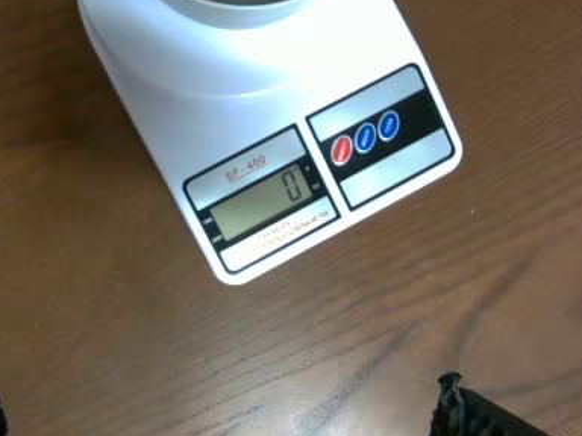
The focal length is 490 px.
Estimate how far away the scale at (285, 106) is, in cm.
26.0
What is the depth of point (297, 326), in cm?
27.4
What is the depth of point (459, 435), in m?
0.094
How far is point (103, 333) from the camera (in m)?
0.269
